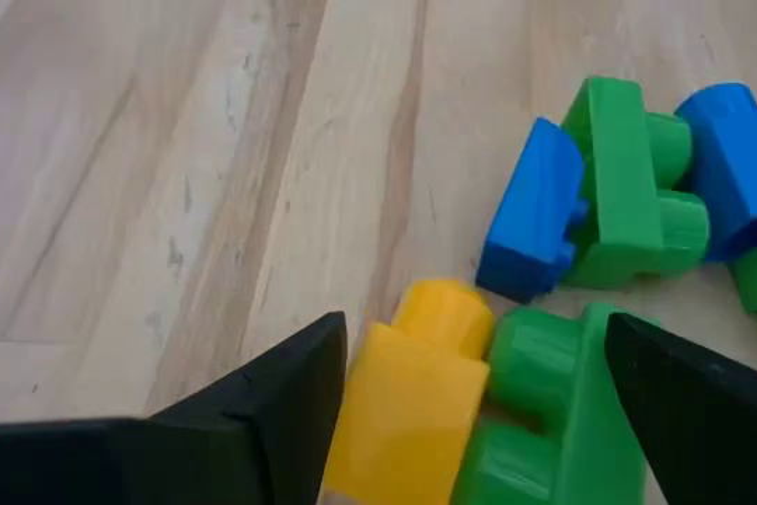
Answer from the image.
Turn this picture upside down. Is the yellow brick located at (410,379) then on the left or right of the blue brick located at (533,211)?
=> Right.
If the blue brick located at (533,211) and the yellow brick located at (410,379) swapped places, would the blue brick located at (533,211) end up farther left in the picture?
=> Yes.
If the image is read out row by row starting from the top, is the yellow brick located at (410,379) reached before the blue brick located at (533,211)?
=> No.
